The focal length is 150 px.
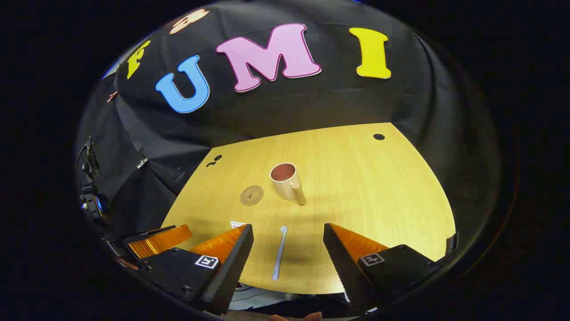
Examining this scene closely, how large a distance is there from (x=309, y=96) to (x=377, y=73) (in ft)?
1.070

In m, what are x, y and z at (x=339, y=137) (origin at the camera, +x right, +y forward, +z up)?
(0.236, 0.579, 0.131)

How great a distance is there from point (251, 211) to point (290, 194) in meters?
0.144

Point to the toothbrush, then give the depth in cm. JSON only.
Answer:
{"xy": [280, 252], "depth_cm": 29.0}

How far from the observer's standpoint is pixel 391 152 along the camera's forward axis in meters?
0.421

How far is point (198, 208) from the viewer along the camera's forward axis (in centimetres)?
48.8

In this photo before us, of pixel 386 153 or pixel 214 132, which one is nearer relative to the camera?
pixel 386 153

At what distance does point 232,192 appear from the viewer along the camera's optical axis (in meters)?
0.512

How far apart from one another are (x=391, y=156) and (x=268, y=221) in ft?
1.559

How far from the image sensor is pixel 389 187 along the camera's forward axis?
1.074 feet

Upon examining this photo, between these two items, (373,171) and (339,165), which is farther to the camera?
(339,165)

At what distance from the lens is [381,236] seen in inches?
9.35

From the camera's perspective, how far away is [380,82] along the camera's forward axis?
39.9cm

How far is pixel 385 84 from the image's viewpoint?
15.68 inches

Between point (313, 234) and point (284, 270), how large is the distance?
126 millimetres

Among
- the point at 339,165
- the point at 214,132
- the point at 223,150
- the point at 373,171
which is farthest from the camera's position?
the point at 223,150

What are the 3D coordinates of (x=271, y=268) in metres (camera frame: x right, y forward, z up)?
(-0.034, 0.259, -0.283)

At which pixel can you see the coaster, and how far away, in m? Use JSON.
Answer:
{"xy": [251, 195], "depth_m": 0.471}

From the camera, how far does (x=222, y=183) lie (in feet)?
1.878

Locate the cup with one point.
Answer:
(285,180)
